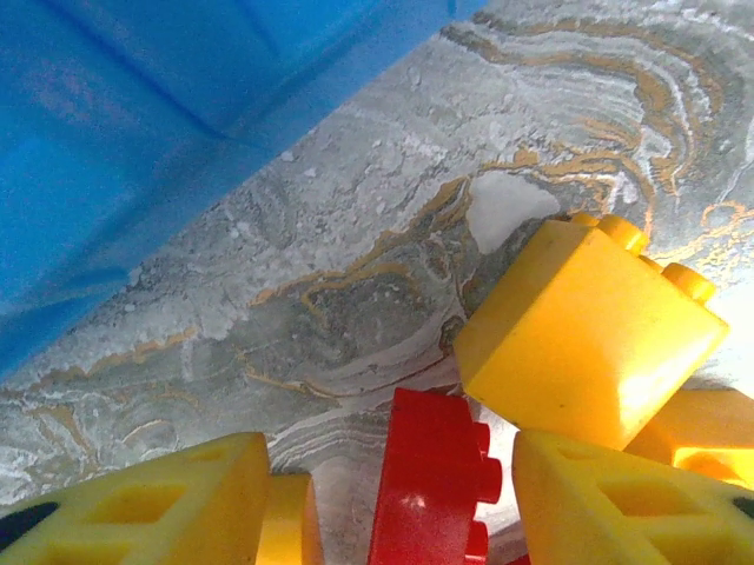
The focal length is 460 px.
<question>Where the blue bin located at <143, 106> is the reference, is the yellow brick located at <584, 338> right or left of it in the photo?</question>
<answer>right</answer>
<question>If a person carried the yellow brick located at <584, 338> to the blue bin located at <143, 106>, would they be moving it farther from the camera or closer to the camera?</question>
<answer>closer</answer>
